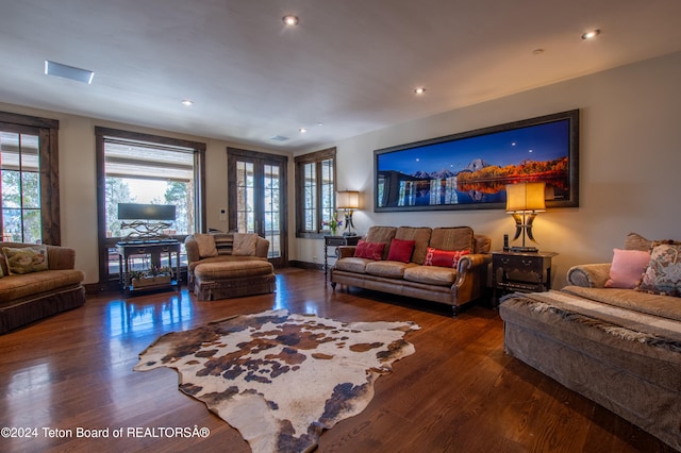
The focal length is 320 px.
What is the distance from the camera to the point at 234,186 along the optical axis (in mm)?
6418

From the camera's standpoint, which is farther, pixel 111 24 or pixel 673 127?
pixel 673 127

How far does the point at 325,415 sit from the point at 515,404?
1146 millimetres

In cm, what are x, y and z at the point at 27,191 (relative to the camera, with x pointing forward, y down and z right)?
(446, -48, -439)

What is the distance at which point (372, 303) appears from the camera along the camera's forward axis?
13.8 ft

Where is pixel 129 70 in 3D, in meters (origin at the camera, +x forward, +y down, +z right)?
(3.32, -1.62, -2.20)

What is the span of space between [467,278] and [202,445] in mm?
3076

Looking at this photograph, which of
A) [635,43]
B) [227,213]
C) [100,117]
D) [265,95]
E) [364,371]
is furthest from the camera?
[227,213]

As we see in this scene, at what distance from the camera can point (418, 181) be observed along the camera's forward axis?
503 cm

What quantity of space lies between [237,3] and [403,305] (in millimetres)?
3544

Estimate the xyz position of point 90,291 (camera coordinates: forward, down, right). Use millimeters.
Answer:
(4836, 993, -3787)

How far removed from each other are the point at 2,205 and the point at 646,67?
7.81 meters

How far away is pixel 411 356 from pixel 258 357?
1227 mm

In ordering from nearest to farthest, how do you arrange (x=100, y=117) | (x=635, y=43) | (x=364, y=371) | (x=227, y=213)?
(x=364, y=371) < (x=635, y=43) < (x=100, y=117) < (x=227, y=213)

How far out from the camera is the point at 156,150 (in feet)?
18.5

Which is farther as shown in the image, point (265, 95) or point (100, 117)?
point (100, 117)

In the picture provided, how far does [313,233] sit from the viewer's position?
695cm

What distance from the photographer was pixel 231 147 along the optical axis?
21.0ft

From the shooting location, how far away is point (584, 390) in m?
1.99

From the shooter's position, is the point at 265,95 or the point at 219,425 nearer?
the point at 219,425

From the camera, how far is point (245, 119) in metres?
5.00

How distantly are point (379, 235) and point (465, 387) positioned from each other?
3139 millimetres

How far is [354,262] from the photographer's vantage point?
15.4ft
